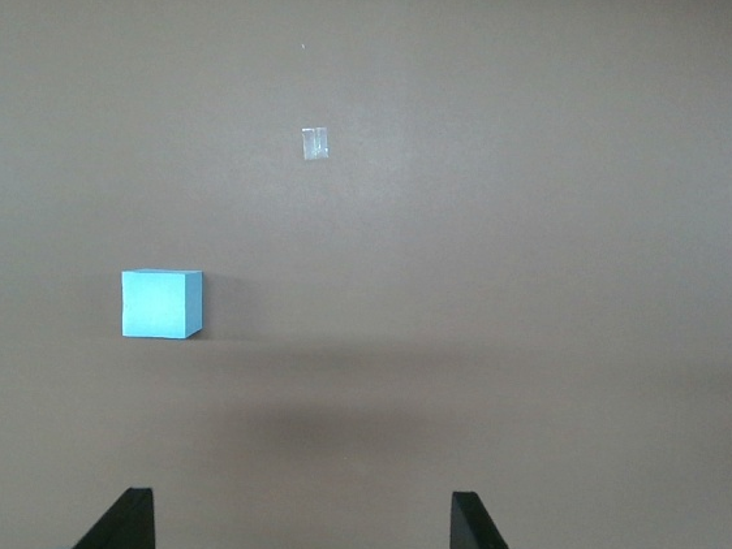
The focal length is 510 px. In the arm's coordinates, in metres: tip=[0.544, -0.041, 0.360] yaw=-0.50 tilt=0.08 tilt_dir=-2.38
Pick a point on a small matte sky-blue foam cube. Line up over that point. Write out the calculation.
Small matte sky-blue foam cube: at (163, 298)
Spot straight below the gripper: (334, 313)
Offset right in the picture: about -0.158 m
Offset up in the picture: about 0.026 m
Picture right, in the arm's axes = (cos(yaw), sin(yaw)) = (cos(-0.50), sin(-0.50)) = (0.878, -0.479)
Picture up, in the arm's axes = (-sin(yaw), cos(yaw)) = (0.479, 0.878)
Move = offset right * picture right + offset up * picture up = -0.158 * (0.878, -0.479) + 0.026 * (0.479, 0.878) = (-0.126, 0.099) m
Target = tip + move = (0.544, -0.041) + (-0.126, 0.099) = (0.418, 0.058) m
Length of the move = sqrt((-0.126)^2 + 0.099^2) = 0.160 m
Lined up already (within 0.02 m)? 0.160 >= 0.02, so no
